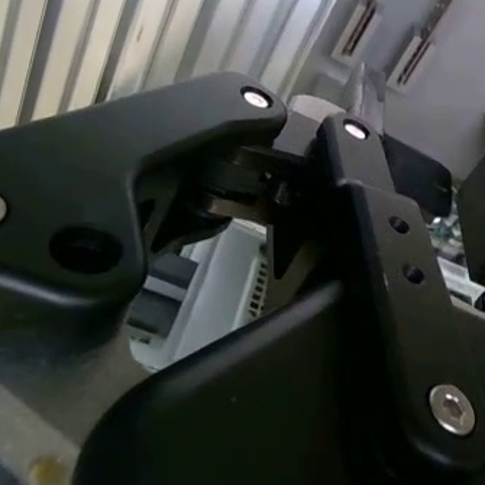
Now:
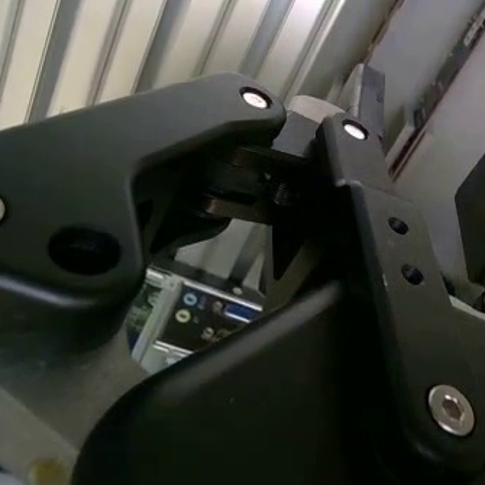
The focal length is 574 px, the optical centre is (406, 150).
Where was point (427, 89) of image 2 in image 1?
[432, 10]
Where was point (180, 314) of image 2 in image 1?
hidden
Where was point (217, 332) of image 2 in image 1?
hidden
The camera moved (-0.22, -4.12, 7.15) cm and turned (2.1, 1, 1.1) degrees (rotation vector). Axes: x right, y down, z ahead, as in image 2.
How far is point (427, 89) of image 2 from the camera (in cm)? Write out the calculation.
Same point in image 1: (432, 10)
Lens distortion: small
Without the rotation = (432, 10) rotated by (-2.1, -1, -1.1) degrees = (419, 32)
Shift in y = 32 - 89 = -57 px
Pixels from centre = 32 - 150 = -118 px
Depth = (focal length × move down - pixels from centre × move ahead) / shift = (574 × (-4.12) - (-118) × 7.15) / (-57) = (-2364.88 - (-843.7)) / (-57) = -1521.18 / (-57) = 26.7 cm
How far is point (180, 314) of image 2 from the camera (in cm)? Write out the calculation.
Same point in image 1: hidden, so can't triangulate
Depth by eye ≈ 28.9 cm
